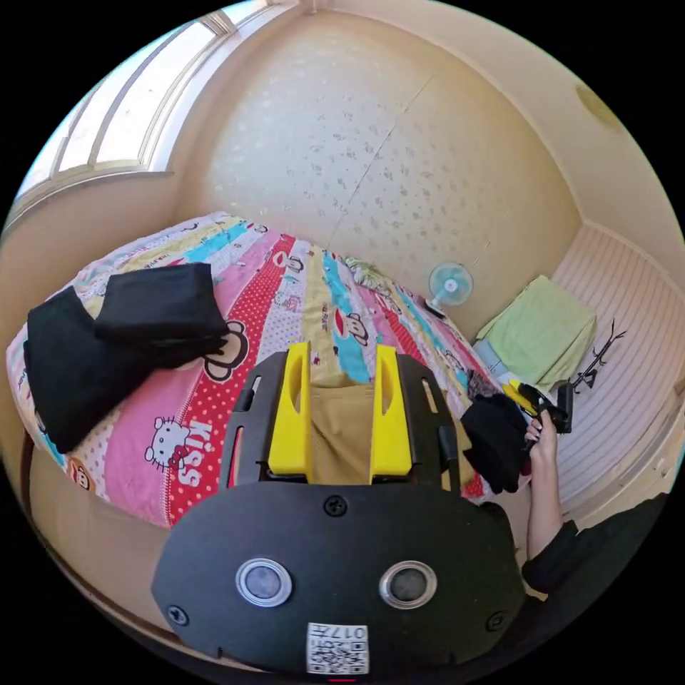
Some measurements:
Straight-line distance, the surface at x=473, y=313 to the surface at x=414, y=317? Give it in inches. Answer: ~48.9 in
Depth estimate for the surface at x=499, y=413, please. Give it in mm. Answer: ~645 mm
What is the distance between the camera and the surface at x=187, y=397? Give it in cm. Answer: ~30.5 cm
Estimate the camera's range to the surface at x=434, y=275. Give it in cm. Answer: ~154.1 cm
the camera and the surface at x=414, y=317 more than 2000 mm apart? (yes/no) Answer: No
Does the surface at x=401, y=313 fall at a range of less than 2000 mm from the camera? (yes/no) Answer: Yes
